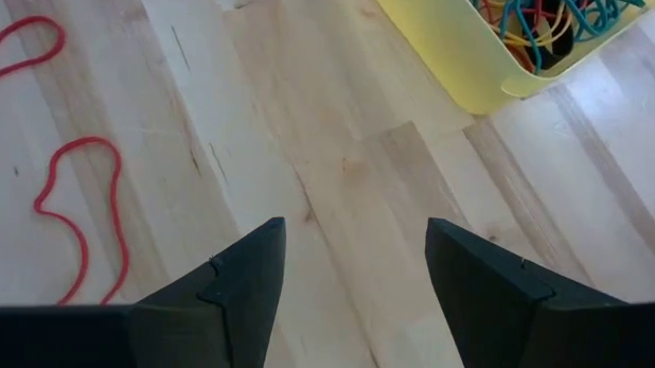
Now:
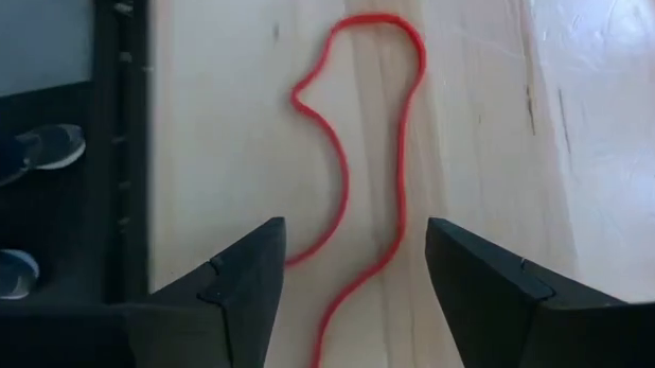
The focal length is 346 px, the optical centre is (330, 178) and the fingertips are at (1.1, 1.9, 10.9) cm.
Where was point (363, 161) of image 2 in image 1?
[95, 234]
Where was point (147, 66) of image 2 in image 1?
out of view
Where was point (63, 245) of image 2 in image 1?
out of view
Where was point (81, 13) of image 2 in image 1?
out of view
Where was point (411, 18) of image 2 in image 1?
[106, 132]
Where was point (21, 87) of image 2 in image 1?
out of view
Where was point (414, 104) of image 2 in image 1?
[120, 185]
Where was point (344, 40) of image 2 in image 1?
[65, 160]
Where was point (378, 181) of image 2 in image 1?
[108, 243]
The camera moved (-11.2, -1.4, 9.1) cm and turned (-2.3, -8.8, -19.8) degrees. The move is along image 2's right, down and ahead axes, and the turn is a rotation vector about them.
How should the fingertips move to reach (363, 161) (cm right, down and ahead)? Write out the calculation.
Match in image 1: (95, 234)
Lens distortion: small
Without the rotation = (95, 234) rotated by (2.3, 8.8, 19.8) degrees = (163, 149)
Disparity in x = 163 - 363 = -200 px
Pixels from centre = 163 - 330 = -167 px
Depth = (focal length * move right - pixels from centre * move ahead) / disparity = (346 * (-11.2) - (-167) * 9.1) / (-200) = (-3875.2 - (-1519.7)) / (-200) = -2355.5 / (-200) = 11.8 cm
Right of the camera = (x - centre x) * depth / focal length = (363 - 330) * 11.8 / 346 = 1.1 cm
Down from the camera = (y - centre y) * depth / focal length = (161 - 178) * 11.8 / 346 = -0.6 cm
Offset = (right, down, depth) - fingertips = (1.1, -0.6, 11.8) - (1.1, 1.9, 10.9) = (0.0, -2.5, 0.9) cm
If I closed now, would that point be between the fingertips? no
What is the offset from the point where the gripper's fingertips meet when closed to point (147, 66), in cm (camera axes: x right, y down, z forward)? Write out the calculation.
Match in image 1: out of view, so can't triangulate
Depth by eye ≈ 11.5 cm
Right of the camera = (x - centre x) * depth / focal length = (147 - 330) * 11.5 / 346 = -6.1 cm
Down from the camera = (y - centre y) * depth / focal length = (66 - 178) * 11.5 / 346 = -3.7 cm
Offset = (right, down, depth) - fingertips = (-6.1, -3.7, 11.5) - (1.1, 1.9, 10.9) = (-7.2, -5.6, 0.6) cm
If I closed now, would that point be between the fingertips? no
